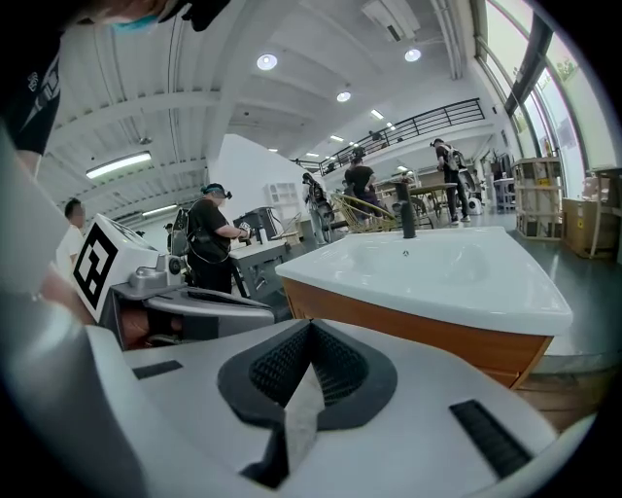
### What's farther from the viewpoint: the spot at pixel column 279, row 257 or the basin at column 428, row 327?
the spot at pixel column 279, row 257

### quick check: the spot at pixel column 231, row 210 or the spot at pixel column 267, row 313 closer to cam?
the spot at pixel column 267, row 313

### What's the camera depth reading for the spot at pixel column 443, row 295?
14.1 cm

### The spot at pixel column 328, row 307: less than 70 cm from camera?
yes

